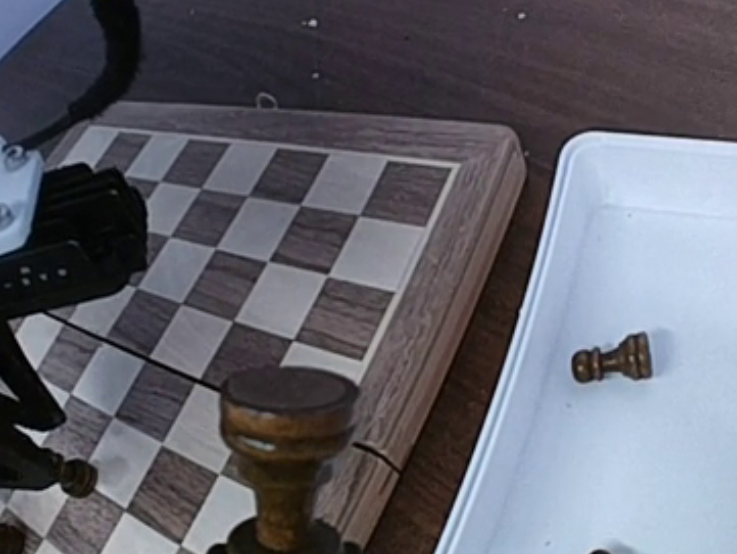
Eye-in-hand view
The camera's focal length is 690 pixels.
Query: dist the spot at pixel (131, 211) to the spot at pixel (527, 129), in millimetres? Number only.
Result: 201
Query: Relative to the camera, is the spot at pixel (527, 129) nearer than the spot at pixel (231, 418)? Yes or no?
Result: No.
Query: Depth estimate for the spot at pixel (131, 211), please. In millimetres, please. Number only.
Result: 170
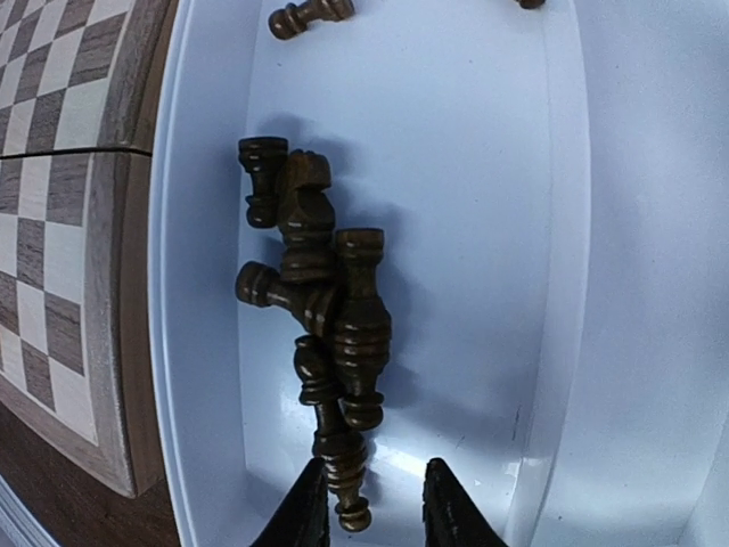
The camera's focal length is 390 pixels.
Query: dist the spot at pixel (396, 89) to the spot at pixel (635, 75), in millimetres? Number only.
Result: 77
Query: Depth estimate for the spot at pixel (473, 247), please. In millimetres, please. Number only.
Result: 107
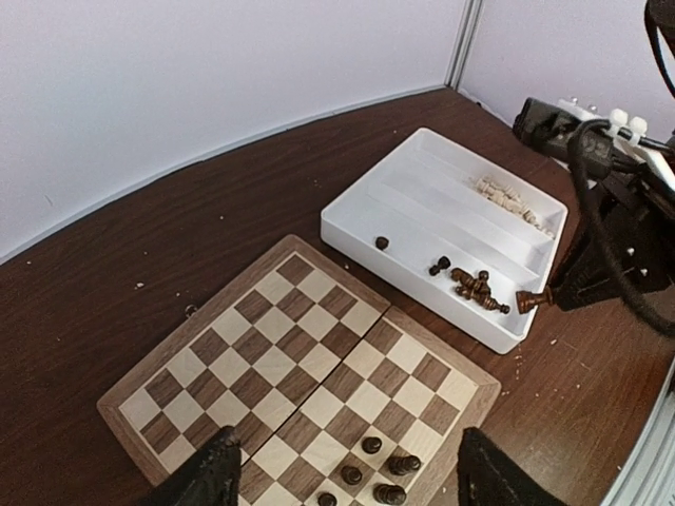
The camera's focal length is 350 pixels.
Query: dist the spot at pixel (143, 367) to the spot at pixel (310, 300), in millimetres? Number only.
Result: 183
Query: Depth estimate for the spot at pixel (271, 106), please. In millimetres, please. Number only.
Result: 561
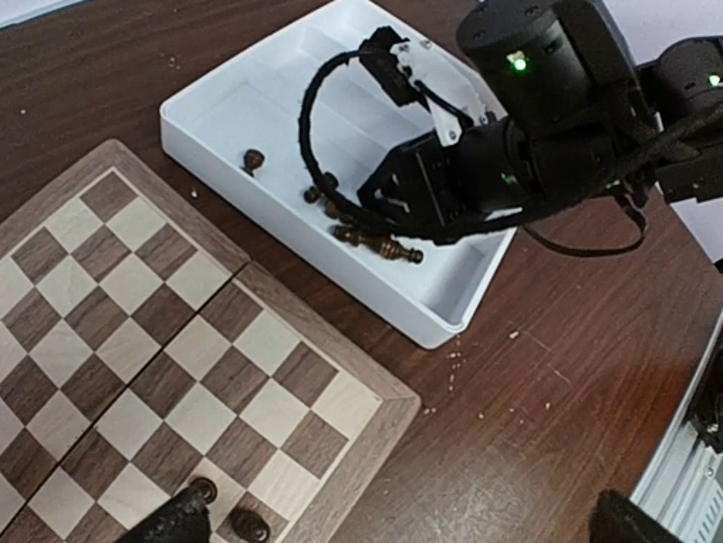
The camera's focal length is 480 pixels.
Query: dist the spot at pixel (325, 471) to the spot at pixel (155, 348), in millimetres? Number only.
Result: 121
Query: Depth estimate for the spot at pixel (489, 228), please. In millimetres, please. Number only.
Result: 293
